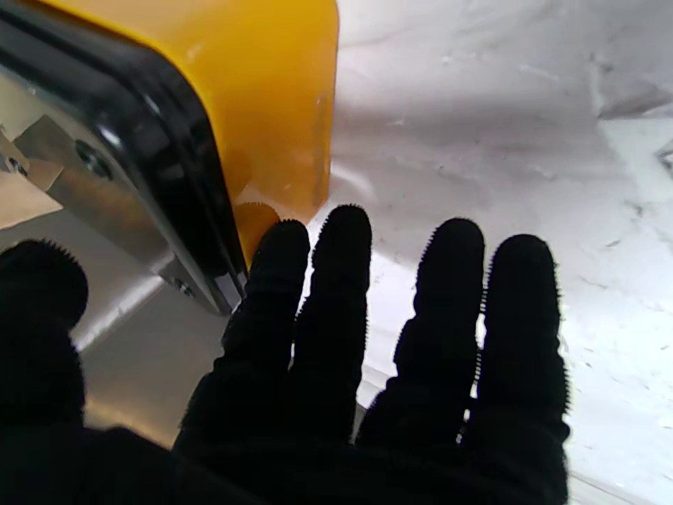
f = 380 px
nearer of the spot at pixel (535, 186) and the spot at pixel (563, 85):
the spot at pixel (563, 85)
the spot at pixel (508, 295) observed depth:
8.9 centimeters
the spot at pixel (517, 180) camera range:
12.7 centimeters
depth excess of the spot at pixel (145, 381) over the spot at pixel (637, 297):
25.8 centimeters
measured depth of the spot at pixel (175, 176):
8.4 centimeters
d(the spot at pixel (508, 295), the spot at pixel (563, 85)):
5.6 centimeters
